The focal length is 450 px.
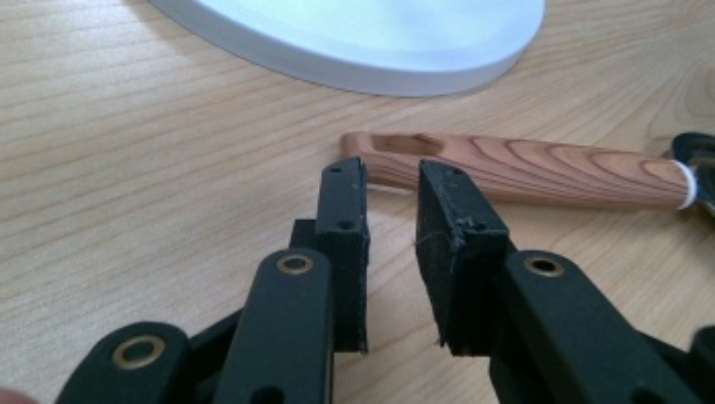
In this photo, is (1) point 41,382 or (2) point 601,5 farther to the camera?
(2) point 601,5

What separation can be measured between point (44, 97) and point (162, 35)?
0.134 feet

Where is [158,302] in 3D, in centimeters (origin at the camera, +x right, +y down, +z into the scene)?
(-4.5, 2.3, 9.9)

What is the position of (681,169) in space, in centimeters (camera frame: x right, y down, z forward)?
(11.1, -1.1, 15.5)

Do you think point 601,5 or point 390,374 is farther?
point 601,5

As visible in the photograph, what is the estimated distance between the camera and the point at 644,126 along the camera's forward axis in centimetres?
20.1

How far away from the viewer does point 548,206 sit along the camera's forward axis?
0.148m

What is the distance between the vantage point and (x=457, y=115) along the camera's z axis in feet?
0.540

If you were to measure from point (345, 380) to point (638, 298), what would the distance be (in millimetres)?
103

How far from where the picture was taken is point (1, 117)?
0.358 ft

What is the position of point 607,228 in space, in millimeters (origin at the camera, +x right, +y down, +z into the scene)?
(88, 9, 158)

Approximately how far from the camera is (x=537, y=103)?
0.607ft

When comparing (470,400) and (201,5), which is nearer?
(470,400)

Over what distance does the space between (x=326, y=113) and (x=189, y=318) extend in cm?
7.6

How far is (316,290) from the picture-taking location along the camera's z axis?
2.53 inches

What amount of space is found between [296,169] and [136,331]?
7.5 centimetres

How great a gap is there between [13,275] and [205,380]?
59 millimetres

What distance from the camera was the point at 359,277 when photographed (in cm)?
7.5

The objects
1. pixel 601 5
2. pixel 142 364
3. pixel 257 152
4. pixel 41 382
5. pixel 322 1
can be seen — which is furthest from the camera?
pixel 601 5

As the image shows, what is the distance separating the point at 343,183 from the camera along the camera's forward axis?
8.7 centimetres

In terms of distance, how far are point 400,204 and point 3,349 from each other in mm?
95

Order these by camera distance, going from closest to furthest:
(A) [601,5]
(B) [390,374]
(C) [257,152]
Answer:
(B) [390,374]
(C) [257,152]
(A) [601,5]

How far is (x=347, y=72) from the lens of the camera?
147 mm
